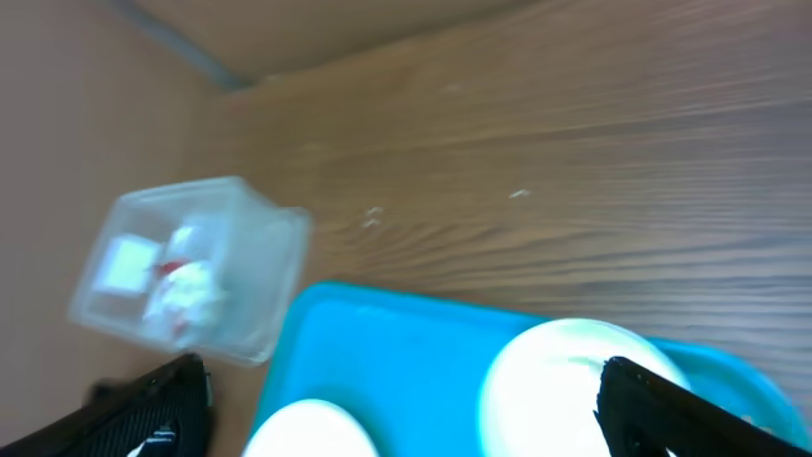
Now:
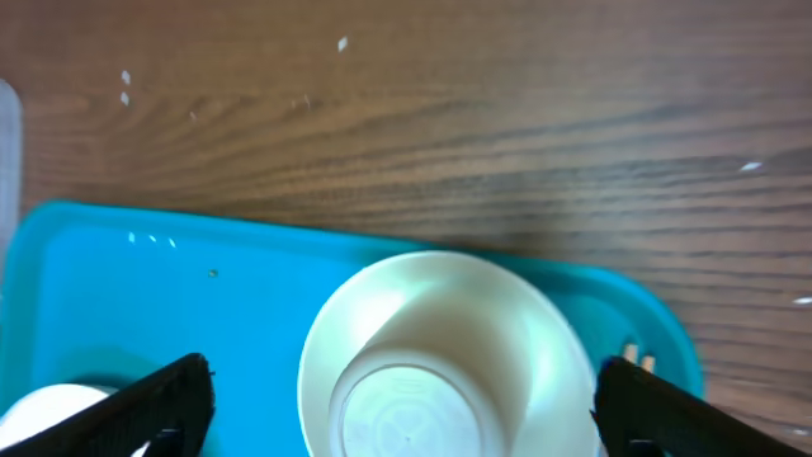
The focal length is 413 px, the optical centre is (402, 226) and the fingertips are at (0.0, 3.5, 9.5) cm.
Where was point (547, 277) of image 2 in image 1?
[666, 354]
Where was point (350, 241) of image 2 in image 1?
[518, 319]
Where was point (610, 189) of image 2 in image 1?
[719, 295]
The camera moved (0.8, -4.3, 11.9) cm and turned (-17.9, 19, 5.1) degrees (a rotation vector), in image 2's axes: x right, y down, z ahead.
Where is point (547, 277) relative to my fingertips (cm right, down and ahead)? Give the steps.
Match in image 1: (666, 354)
Lens distortion: small
With the camera's turn undone = (666, 354) rotated by (17.9, -19, -5.1) degrees = (499, 198)
Parallax in y = 198 - 277 = -79 px
Pixels from centre = 198 - 226 = -28 px
Depth = (focal length · move down - pixels from centre · move ahead) / parallax = (413 · (-4.3) - (-28) · 11.9) / (-79) = (-1775.9 - (-333.2)) / (-79) = -1442.7 / (-79) = 18.3 cm
Right of the camera = (x - centre x) · depth / focal length = (547 - 402) · 18.3 / 413 = 6.4 cm
Down from the camera = (y - centre y) · depth / focal length = (277 - 226) · 18.3 / 413 = 2.3 cm
Offset = (right, down, depth) - fingertips = (6.4, 2.3, 18.3) - (0.0, 3.5, 9.5) = (6.4, -1.2, 8.8) cm
Is that point where the fingertips would close? no
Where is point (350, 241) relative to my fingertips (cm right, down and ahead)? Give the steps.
Match in image 1: (518, 319)
Lens distortion: small
With the camera's turn undone = (518, 319) rotated by (17.9, -19, -5.1) degrees = (378, 182)
Parallax in y = 182 - 241 = -59 px
Pixels from centre = 182 - 226 = -44 px
Depth = (focal length · move down - pixels from centre · move ahead) / parallax = (413 · (-4.3) - (-44) · 11.9) / (-59) = (-1775.9 - (-523.6)) / (-59) = -1252.3 / (-59) = 21.2 cm
Right of the camera = (x - centre x) · depth / focal length = (350 - 402) · 21.2 / 413 = -2.7 cm
Down from the camera = (y - centre y) · depth / focal length = (241 - 226) · 21.2 / 413 = 0.8 cm
Offset = (right, down, depth) - fingertips = (-2.7, 0.8, 21.2) - (0.0, 3.5, 9.5) = (-2.7, -2.7, 11.7) cm
Is that point where the fingertips would close? no
